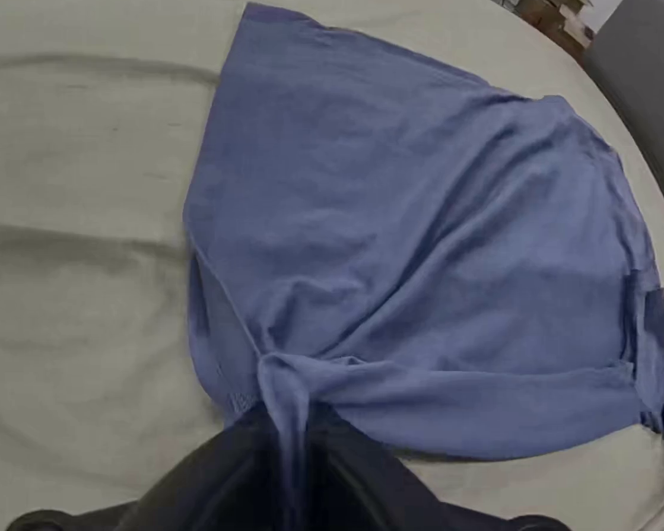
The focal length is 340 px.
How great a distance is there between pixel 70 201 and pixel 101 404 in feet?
0.417

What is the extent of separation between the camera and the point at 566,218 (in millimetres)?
324

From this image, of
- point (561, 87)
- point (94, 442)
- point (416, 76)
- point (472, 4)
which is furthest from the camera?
point (472, 4)

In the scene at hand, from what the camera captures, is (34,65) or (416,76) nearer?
(34,65)

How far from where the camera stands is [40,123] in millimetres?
180

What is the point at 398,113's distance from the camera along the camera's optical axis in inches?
11.93

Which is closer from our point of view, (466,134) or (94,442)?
(94,442)

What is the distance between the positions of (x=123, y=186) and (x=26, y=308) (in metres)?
0.098

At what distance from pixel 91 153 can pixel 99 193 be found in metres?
0.038

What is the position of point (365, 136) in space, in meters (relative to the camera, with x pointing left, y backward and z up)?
(-0.030, -0.276, 0.111)

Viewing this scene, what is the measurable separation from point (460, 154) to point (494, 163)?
0.031 meters

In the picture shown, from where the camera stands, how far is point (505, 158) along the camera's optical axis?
0.268 metres

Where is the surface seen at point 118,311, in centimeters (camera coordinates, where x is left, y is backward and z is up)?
(11.5, -15.8, -2.6)

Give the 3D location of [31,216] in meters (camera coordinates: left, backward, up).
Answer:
(0.187, -0.153, 0.031)

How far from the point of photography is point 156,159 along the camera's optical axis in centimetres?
20.0

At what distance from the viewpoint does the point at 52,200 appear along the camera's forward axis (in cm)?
16.2

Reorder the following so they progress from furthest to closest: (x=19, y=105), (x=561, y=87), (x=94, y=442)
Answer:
(x=561, y=87) > (x=19, y=105) > (x=94, y=442)

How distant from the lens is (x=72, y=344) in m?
0.141

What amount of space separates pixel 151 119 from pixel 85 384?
0.190m

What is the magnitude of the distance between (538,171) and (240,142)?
0.932ft

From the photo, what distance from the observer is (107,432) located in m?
0.132

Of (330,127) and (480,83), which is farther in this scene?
(480,83)

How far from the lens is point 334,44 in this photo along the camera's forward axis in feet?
1.089
